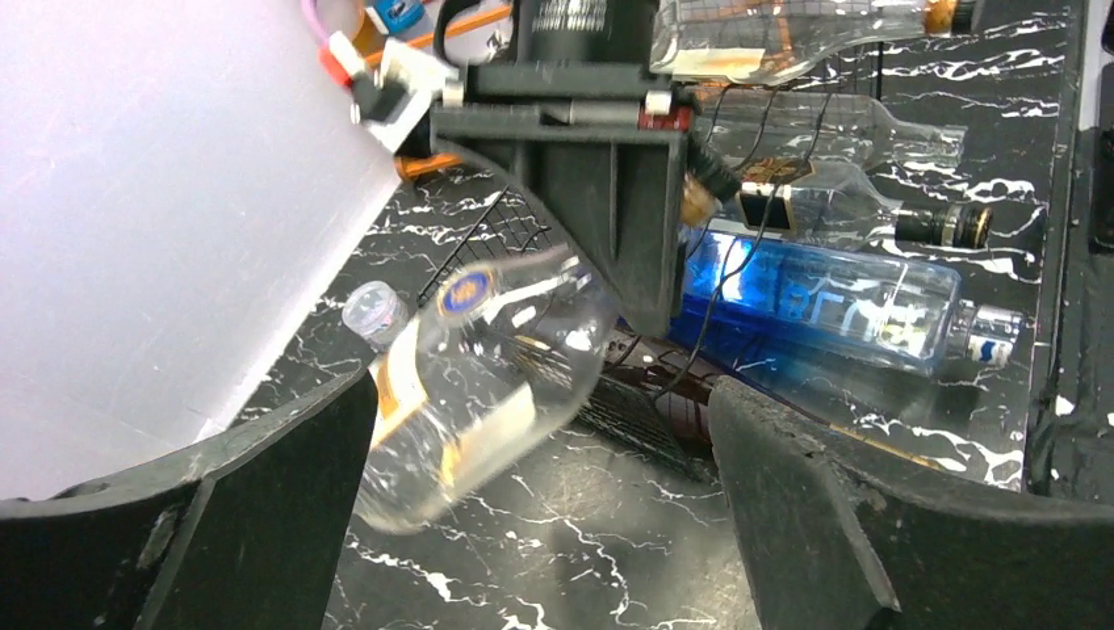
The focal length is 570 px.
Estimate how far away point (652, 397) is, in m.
0.397
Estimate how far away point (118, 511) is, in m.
0.062
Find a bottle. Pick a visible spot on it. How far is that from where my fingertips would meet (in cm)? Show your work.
Where the fingertips would meet: pixel (537, 388), depth ≈ 14.9 cm
Bottle: pixel (485, 373), depth ≈ 26.5 cm
Forward = object depth − fingertip depth = 26.5 − 14.9 = 11.6 cm
Right of the fingertips ≈ -2.6 cm
Down from the fingertips ≈ 0.7 cm
Distance = √(forward² + right² + down²) = √(11.6² + (-2.6)² + 0.7²) = 11.9 cm
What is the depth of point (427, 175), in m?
0.783
